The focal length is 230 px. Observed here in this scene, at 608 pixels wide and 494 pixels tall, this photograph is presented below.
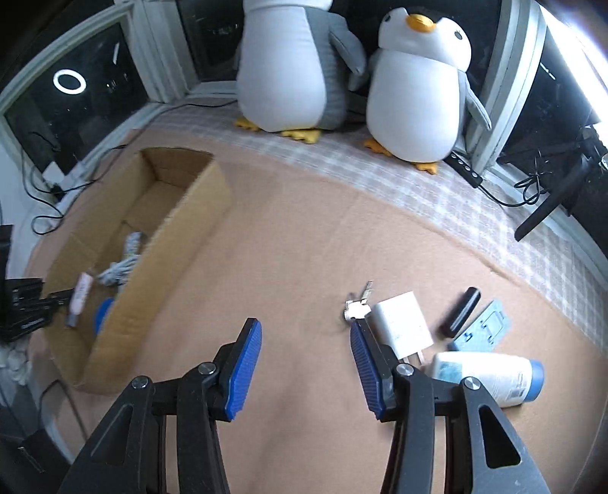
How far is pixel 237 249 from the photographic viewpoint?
22.4 centimetres

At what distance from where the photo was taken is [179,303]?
0.202 meters

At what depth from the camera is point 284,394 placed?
0.537 ft

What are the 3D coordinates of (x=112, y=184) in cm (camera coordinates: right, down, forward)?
(-25.4, -10.4, 21.8)

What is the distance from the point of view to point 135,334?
0.165 metres

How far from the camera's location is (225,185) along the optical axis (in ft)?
0.718

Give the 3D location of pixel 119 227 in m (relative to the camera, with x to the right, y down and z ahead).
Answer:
(-0.257, -0.050, 0.248)

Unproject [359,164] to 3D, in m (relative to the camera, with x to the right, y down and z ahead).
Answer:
(0.068, -0.126, 0.271)

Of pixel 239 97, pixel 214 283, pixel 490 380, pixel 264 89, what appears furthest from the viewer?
pixel 239 97

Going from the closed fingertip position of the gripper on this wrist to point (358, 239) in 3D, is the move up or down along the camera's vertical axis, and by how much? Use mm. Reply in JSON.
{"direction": "up", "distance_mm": 60}

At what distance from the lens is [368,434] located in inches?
5.67

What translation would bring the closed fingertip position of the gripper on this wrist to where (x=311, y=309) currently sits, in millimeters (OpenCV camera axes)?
(4, 1, 64)

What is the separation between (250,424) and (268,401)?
2.6 cm

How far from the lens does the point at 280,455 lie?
0.459 feet

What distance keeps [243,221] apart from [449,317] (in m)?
0.221

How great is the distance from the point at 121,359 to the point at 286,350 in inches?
6.11

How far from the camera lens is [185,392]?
0.062 meters

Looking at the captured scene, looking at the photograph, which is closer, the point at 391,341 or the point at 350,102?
the point at 391,341

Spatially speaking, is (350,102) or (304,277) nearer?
(304,277)

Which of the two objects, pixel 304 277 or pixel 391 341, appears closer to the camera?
pixel 391 341

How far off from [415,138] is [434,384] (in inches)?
10.07

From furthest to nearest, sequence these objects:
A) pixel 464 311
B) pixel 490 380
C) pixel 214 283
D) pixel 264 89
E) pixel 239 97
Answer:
pixel 239 97, pixel 264 89, pixel 214 283, pixel 464 311, pixel 490 380

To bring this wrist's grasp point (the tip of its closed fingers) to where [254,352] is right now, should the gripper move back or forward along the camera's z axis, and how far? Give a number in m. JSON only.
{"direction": "back", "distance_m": 0.027}

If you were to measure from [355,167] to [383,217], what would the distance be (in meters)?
0.084

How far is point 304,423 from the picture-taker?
0.152 m

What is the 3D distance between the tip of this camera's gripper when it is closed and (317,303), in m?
0.067
